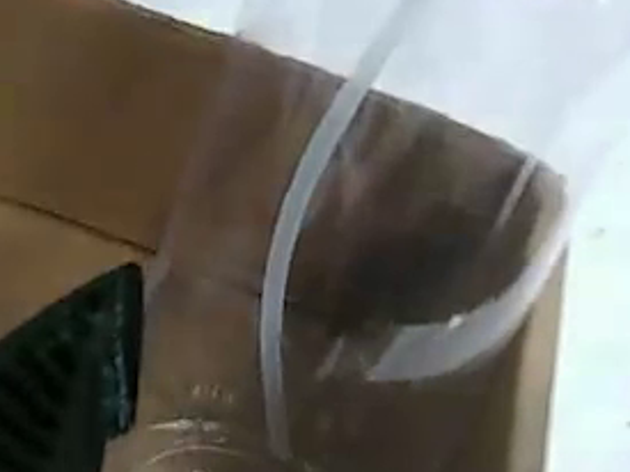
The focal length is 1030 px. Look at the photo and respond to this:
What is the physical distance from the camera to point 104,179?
170 millimetres

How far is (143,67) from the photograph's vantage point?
150 mm

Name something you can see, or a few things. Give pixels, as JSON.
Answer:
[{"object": "corner bottle", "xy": [441, 58]}]

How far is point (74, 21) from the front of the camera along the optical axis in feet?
0.479

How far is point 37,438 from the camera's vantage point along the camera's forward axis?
103mm

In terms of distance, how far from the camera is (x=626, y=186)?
0.747 ft

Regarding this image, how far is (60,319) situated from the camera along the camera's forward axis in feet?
0.389

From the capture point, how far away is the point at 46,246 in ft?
0.580

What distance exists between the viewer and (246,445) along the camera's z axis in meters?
0.162
